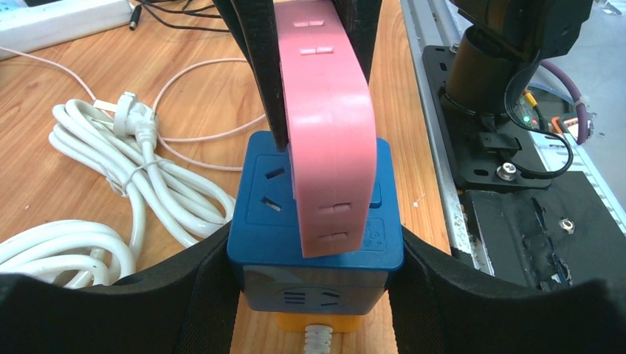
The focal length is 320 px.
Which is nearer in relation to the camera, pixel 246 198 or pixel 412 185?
pixel 246 198

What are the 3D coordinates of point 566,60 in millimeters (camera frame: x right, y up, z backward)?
(284, 137, -361)

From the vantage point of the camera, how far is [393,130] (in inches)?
10.89

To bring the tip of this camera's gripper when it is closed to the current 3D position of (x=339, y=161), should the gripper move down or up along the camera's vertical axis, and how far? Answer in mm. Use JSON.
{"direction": "up", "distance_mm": 22}

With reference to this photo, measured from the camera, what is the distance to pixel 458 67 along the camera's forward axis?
0.262 m

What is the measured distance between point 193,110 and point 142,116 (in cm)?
5.2

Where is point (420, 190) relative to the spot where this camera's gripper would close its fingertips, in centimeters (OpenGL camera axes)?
(7.6, 1.1, -8.6)

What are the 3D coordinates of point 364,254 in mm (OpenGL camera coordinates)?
(14, -23, -101)

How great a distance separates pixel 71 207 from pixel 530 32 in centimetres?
32.3

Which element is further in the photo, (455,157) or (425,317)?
(455,157)

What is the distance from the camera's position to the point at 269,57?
7.5cm

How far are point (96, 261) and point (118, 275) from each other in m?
0.016

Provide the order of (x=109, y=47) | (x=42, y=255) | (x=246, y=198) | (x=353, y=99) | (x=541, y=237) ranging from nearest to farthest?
(x=353, y=99)
(x=246, y=198)
(x=42, y=255)
(x=541, y=237)
(x=109, y=47)

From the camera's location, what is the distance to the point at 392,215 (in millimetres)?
111

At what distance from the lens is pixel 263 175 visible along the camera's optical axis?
0.384ft

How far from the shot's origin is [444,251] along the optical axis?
205 millimetres

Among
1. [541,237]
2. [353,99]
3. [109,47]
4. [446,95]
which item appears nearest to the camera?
[353,99]

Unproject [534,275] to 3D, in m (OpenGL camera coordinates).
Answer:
(0.135, -0.060, -0.197)

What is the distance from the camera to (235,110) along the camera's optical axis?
0.937ft

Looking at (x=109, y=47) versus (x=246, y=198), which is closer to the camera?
(x=246, y=198)

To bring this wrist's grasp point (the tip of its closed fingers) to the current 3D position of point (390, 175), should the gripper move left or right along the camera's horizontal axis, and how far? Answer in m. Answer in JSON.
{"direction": "right", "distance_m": 0.028}

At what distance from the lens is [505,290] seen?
0.207 feet

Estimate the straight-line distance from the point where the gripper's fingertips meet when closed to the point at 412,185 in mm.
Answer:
114

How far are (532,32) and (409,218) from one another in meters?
0.141

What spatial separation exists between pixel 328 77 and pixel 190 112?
0.251 metres

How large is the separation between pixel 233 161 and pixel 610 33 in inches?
19.76

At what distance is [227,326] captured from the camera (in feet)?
0.358
